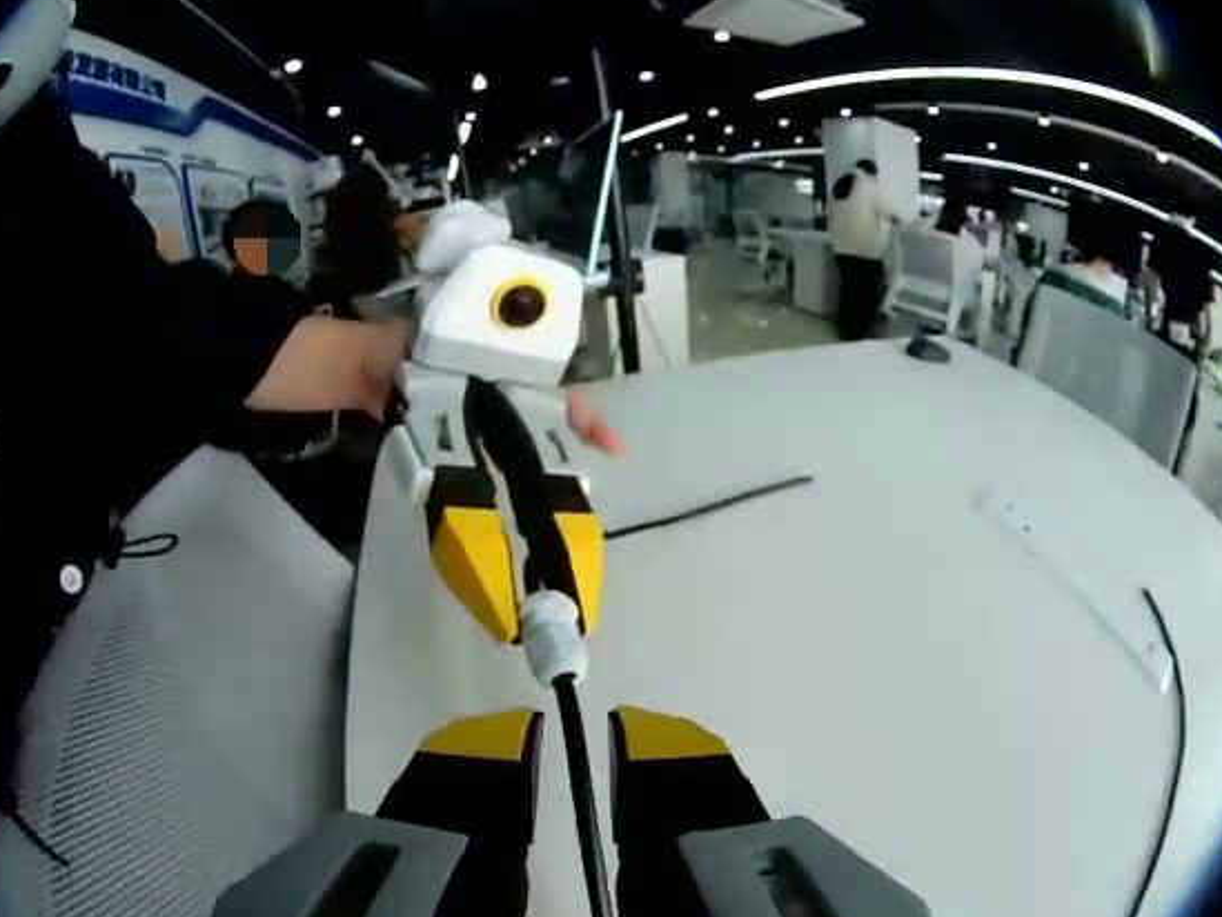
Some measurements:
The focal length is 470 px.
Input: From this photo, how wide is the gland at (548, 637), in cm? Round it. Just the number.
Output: 2
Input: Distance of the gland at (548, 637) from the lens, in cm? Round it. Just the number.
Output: 14
